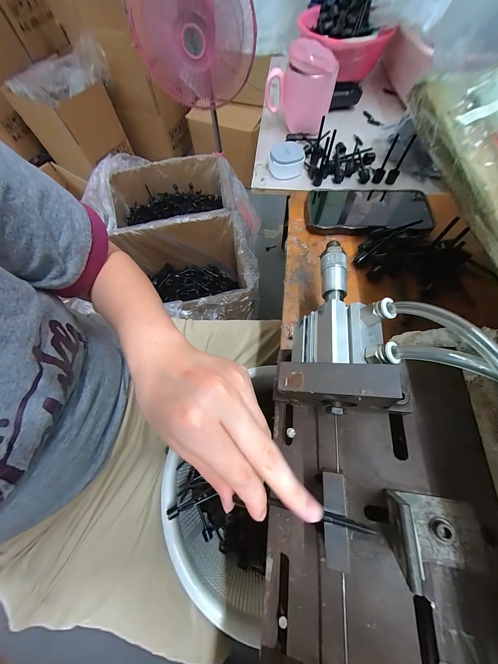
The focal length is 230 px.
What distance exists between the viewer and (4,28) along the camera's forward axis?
3.932ft

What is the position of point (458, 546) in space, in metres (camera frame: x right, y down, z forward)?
(0.126, 0.130, 0.138)

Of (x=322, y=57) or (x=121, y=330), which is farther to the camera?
(x=322, y=57)

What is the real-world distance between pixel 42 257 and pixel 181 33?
2.854 ft

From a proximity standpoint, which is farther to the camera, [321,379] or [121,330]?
[121,330]

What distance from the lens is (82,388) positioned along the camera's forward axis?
0.26 metres

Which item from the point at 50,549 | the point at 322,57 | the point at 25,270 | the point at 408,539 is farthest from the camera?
the point at 322,57

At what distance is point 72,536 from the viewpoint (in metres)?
0.28

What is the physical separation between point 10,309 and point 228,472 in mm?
191

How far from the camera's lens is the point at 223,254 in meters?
0.82

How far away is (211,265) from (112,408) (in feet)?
2.21

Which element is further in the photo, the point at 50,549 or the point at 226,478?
the point at 50,549

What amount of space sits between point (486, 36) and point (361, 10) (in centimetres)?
21.8

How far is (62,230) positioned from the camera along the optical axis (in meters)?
0.20

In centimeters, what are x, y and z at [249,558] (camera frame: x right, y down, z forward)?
(0.1, 37.5, 37.8)

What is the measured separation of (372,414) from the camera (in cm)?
18.6

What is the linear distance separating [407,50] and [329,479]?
677 mm

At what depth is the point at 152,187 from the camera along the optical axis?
913mm

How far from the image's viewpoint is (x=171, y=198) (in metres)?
0.91

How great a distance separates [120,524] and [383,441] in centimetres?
35.8

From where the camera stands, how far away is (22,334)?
6.72 inches

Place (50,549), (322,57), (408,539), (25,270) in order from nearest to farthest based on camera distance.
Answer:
(408,539)
(25,270)
(50,549)
(322,57)

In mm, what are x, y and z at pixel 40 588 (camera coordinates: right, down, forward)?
(-247, 304, 271)
